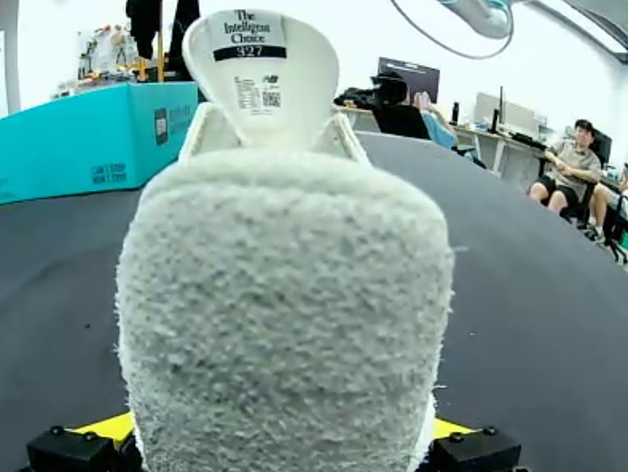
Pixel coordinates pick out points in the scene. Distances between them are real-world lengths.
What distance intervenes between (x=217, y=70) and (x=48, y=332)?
0.579 ft

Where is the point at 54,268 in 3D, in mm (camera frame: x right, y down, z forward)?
(-209, 19, 214)

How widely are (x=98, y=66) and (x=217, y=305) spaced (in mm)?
3724

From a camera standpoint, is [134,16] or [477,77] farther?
[477,77]

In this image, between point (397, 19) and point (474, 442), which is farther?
point (397, 19)

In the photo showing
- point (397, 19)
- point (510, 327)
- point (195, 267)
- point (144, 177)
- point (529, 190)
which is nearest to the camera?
point (195, 267)

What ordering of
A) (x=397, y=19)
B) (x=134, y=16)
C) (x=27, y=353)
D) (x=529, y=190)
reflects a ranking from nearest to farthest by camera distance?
(x=27, y=353), (x=134, y=16), (x=529, y=190), (x=397, y=19)

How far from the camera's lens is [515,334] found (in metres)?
0.190

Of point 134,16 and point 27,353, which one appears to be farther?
point 134,16

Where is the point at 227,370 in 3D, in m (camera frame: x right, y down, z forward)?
(-0.013, 0.020, 0.045)

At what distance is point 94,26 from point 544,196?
14.305 ft

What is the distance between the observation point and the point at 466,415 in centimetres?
13.1

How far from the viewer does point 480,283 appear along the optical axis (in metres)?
0.245

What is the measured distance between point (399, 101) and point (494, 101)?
182.5 centimetres

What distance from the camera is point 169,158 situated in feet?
1.665

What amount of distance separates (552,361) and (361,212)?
0.677ft

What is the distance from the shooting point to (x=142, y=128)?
0.390m

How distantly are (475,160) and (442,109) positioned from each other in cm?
91.6

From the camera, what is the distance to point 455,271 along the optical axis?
0.256 m

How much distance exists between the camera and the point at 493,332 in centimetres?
19.0

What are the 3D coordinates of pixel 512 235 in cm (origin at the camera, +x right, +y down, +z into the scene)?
(23.7, -0.9, 35.3)

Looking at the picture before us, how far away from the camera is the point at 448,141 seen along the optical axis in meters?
1.943

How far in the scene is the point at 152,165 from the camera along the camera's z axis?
0.435m
